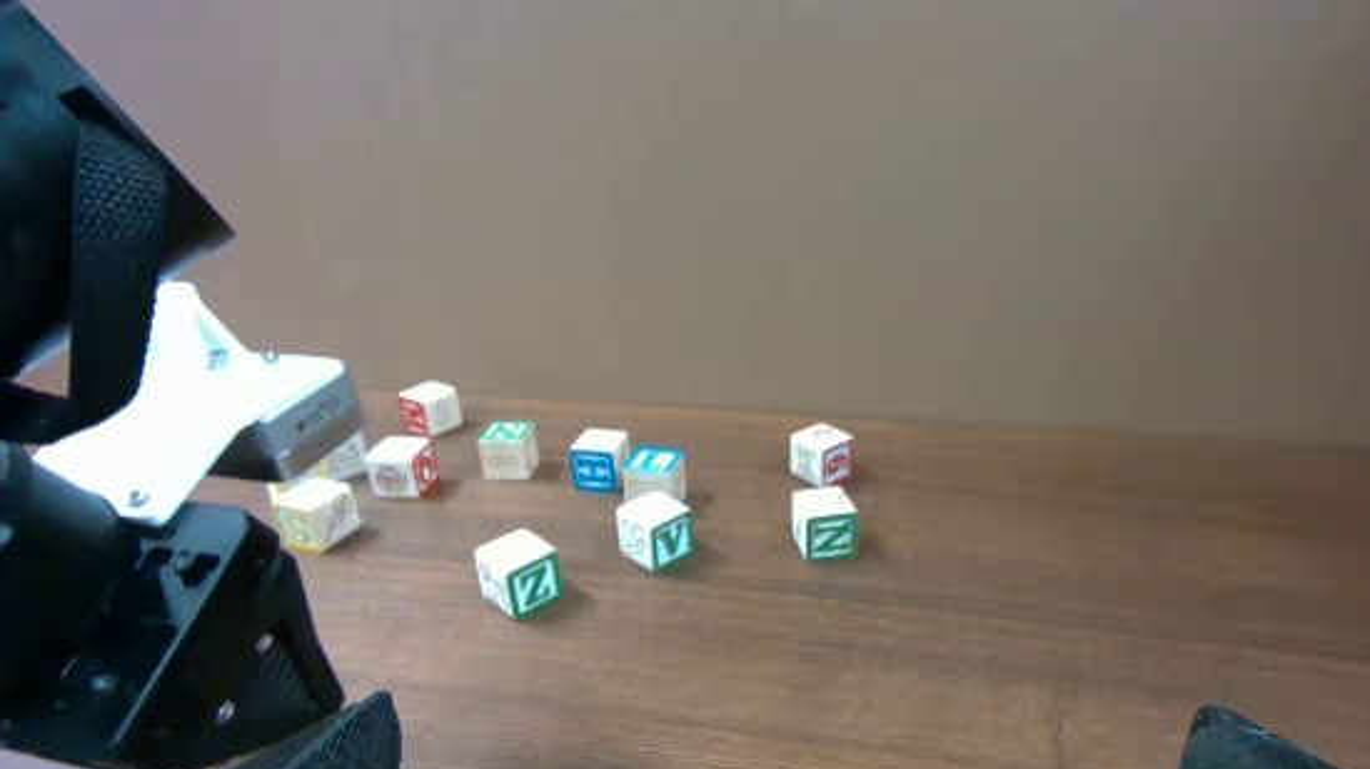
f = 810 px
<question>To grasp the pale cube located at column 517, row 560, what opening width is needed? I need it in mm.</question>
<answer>41 mm</answer>
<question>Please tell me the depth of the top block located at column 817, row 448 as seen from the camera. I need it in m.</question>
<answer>0.526 m</answer>
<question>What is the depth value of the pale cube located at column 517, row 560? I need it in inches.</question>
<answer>16.0 in</answer>
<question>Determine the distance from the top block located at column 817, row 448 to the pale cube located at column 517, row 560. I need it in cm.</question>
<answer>20.3 cm</answer>
